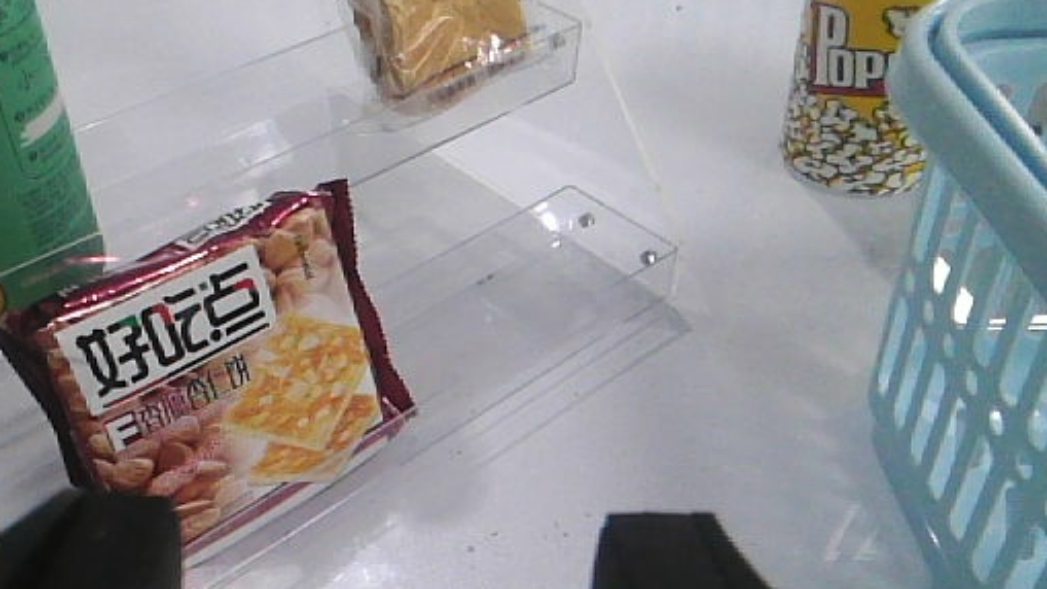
Suppose the bread at (445, 3) leans over sideways onto the dark-red cracker pack at (217, 373). Which side of the bread at (445, 3) should be propped, left or right, camera's view?
1. right 2. left
=> 2
If objects were handed over in order from the top of the image to the bottom, which of the dark-red cracker pack at (217, 373) or the bread at (445, 3) would be handed over last?
1. the dark-red cracker pack 2. the bread
=> 1
After a horizontal flip of the image, would the dark-red cracker pack at (217, 373) sit on the right side of the bread at (445, 3)?
1. yes 2. no
=> 1
